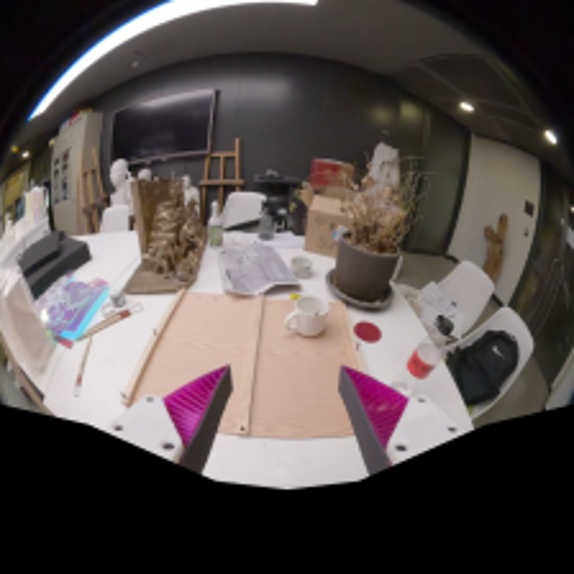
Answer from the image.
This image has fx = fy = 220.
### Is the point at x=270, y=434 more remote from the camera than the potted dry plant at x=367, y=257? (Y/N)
N

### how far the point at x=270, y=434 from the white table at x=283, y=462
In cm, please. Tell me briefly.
About 6.7 cm.

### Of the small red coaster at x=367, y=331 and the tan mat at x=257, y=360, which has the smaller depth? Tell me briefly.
Closer: the tan mat

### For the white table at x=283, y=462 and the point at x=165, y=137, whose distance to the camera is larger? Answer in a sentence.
That's the point at x=165, y=137.

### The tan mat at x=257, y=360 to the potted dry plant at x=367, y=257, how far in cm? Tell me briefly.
Just about 43.7 cm.

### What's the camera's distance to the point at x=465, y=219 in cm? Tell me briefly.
About 289.5 cm from the camera.

